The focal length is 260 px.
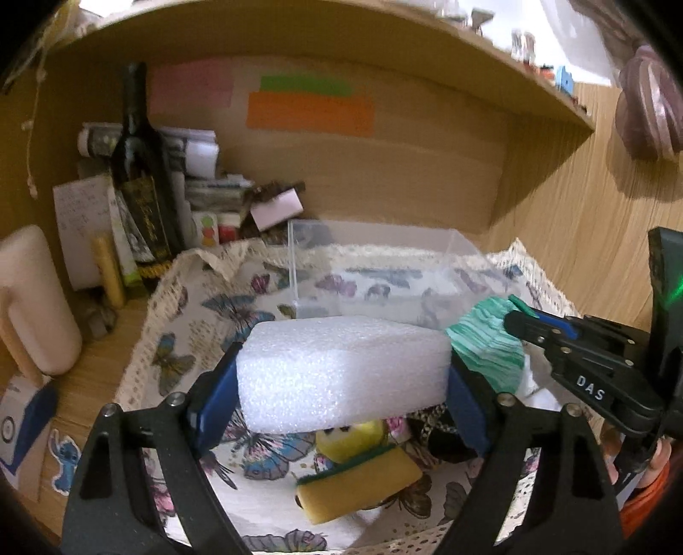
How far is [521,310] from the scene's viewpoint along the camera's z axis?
0.552 ft

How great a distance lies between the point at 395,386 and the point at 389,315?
0.150 meters

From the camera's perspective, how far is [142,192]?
196mm

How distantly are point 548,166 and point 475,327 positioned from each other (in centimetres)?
41.5

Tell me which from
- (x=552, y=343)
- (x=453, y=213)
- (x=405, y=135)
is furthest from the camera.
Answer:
(x=453, y=213)

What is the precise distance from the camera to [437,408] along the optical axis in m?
0.165

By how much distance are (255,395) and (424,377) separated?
6.1 centimetres

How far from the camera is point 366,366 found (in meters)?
0.085

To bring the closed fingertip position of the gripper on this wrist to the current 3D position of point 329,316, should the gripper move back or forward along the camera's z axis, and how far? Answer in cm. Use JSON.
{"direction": "forward", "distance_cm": 8.6}

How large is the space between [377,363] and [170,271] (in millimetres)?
261

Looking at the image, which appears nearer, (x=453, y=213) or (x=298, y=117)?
(x=298, y=117)

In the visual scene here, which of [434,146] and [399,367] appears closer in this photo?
[399,367]

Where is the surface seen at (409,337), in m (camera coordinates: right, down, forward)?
(0.025, 0.023, 0.093)

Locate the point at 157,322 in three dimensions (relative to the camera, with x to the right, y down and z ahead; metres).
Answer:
(-0.200, 0.050, 0.231)

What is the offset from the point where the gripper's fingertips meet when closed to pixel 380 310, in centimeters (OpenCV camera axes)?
(3.5, -0.5, 9.7)

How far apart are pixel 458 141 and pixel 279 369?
516 mm

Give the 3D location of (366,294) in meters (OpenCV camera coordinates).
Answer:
(0.033, 0.024, 0.344)

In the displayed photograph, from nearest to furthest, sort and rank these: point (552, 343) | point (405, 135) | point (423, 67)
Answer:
point (552, 343) → point (423, 67) → point (405, 135)

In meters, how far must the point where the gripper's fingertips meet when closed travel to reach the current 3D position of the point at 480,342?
0.111

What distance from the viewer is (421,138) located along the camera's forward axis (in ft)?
1.354

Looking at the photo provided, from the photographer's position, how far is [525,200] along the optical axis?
41.9cm

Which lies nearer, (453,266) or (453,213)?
(453,266)

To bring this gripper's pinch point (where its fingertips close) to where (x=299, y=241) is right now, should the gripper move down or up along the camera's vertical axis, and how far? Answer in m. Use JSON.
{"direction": "up", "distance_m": 0.081}

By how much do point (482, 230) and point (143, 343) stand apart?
65.6cm

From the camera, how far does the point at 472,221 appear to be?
0.528m

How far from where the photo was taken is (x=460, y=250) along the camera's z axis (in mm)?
366

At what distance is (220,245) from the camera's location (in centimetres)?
32.1
